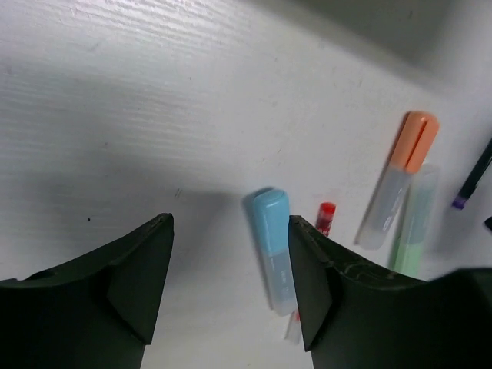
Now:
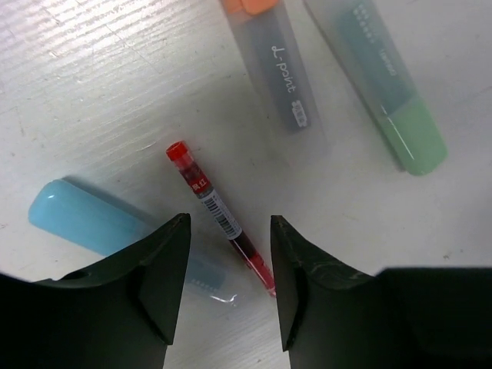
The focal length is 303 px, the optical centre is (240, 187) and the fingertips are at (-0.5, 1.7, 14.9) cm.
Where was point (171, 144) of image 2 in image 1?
[328, 202]
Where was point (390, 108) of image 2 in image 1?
[411, 241]
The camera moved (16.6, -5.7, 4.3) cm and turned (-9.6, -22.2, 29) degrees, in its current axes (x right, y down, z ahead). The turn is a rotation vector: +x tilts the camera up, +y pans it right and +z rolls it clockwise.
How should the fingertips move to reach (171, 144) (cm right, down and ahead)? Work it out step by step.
Match in image 1: (328, 202)
Lens distortion: small
Corrected for the turn = (328, 202) rotated by (9.6, 22.2, -29) degrees = (459, 60)
Shift in x = 459 - 171 = 288 px
Pixels from centre = 459 - 240 = 219 px
Depth = (focal length * move right - pixels from centre * move ahead) / shift = (303 * 16.6 - 219 * 4.3) / 288 = (5029.8 - 941.7) / 288 = 4088.1 / 288 = 14.2 cm
Right of the camera = (x - centre x) * depth / focal length = (171 - 240) * 14.2 / 303 = -3.2 cm
Down from the camera = (y - centre y) * depth / focal length = (144 - 187) * 14.2 / 303 = -2.0 cm
From the fingertips = (right, down, depth) - fingertips = (-3.2, -2.0, 14.2) - (-0.5, 1.7, 14.9) = (-2.7, -3.7, -0.7) cm
Would the fingertips close on that exact spot? no
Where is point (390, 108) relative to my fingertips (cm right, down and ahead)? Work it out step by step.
Match in image 1: (411, 241)
Lens distortion: small
Corrected for the turn = (411, 241) rotated by (9.6, 22.2, -29) degrees = (614, 38)
Shift in x = 614 - 390 = 224 px
Pixels from centre = 614 - 240 = 374 px
Depth = (focal length * move right - pixels from centre * move ahead) / shift = (303 * 16.6 - 374 * 4.3) / 224 = (5029.8 - 1608.2) / 224 = 3421.6 / 224 = 15.3 cm
Right of the camera ≈ 7.7 cm
Down from the camera ≈ -4.1 cm
From the fingertips = (right, down, depth) - fingertips = (7.7, -4.1, 15.3) - (-0.5, 1.7, 14.9) = (8.2, -5.8, 0.4) cm
Would the fingertips close on that exact spot? no
